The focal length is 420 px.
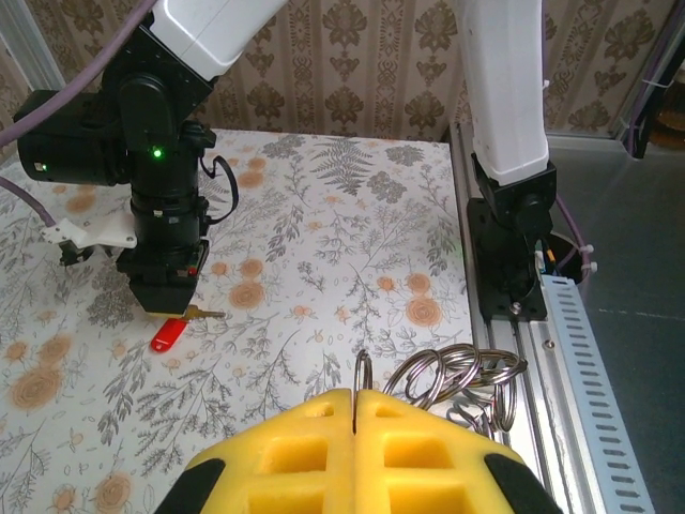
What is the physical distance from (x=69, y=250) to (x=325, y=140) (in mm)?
434

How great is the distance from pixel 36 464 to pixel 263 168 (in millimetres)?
451

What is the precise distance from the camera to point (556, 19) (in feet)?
1.987

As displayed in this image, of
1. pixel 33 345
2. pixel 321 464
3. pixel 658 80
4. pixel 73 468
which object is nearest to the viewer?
pixel 321 464

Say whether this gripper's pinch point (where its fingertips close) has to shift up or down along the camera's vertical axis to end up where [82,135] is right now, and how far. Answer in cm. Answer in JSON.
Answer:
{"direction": "up", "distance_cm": 12.2}

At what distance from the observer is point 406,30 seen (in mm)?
632

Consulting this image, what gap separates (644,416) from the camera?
0.392 meters

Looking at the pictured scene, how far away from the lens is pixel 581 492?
0.348m

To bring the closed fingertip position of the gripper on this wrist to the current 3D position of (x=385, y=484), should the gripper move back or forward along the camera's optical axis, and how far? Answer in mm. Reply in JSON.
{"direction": "back", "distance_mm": 36}

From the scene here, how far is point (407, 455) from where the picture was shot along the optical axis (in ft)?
0.240

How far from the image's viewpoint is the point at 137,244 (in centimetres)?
36.6

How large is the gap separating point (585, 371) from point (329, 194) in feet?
1.269

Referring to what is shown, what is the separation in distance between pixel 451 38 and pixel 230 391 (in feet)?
1.921

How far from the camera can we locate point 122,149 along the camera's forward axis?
0.317 meters

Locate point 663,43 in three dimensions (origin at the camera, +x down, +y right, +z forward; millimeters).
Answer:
(-311, 461, 601)

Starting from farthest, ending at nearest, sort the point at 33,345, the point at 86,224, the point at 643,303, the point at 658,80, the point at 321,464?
1. the point at 658,80
2. the point at 86,224
3. the point at 643,303
4. the point at 33,345
5. the point at 321,464

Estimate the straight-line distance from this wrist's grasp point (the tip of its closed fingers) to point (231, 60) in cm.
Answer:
26.5

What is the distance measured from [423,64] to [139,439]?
0.638 metres

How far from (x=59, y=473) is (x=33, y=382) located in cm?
10.3

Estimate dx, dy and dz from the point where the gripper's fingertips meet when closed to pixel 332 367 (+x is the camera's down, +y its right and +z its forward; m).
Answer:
(0.077, -0.016, 0.329)

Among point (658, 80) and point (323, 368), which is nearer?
point (323, 368)

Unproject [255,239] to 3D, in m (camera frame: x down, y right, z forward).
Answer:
(-0.024, -0.118, 0.544)

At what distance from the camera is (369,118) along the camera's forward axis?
29.51 inches

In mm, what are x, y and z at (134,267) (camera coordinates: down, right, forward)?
(8, -186, 364)

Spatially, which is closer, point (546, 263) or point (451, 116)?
point (546, 263)

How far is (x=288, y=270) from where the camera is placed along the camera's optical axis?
0.508 metres

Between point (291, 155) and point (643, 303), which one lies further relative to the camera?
point (291, 155)
